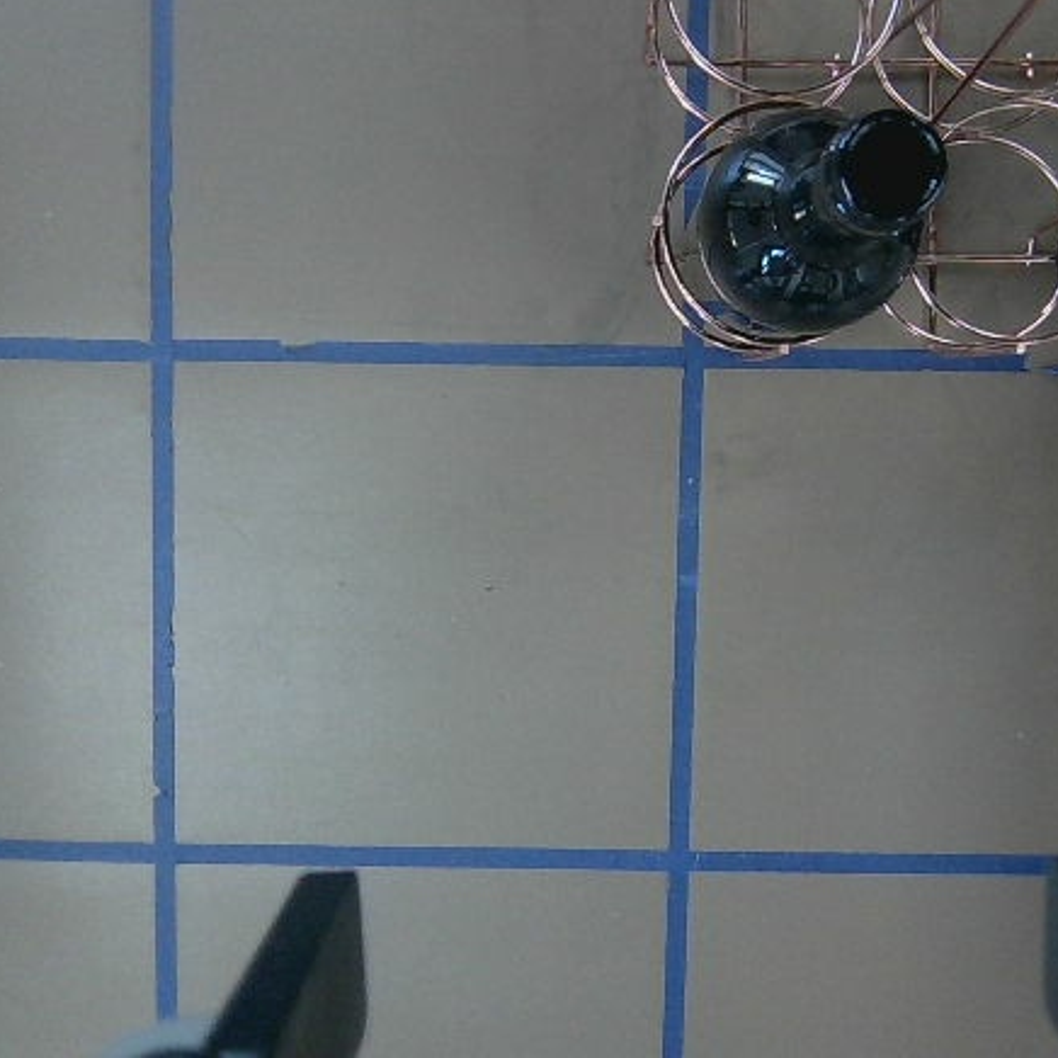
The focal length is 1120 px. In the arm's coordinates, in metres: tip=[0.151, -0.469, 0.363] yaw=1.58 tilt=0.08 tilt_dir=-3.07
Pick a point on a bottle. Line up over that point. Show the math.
Bottle: at (792, 258)
Where the gripper would land: (645, 586)
Gap right in the picture ≈ 0.043 m
Gap up in the picture ≈ 0.121 m
Picture right, in the arm's axes = (cos(yaw), sin(yaw)) = (cos(1.58), sin(1.58)) = (-0.009, 1.000)
Picture up, in the arm's axes = (-sin(yaw), cos(yaw)) = (-1.000, -0.009)
Move = gap right * picture right + gap up * picture up = 0.043 * (-0.009, 1.000) + 0.121 * (-1.000, -0.009) = (-0.121, 0.042) m
New position = tip + move = (0.151, -0.469) + (-0.121, 0.042) = (0.030, -0.427) m
Length of the move = sqrt((-0.121)^2 + 0.042^2) = 0.128 m
Lined up before moving (within 0.02 m)? 0.128 >= 0.02, so no
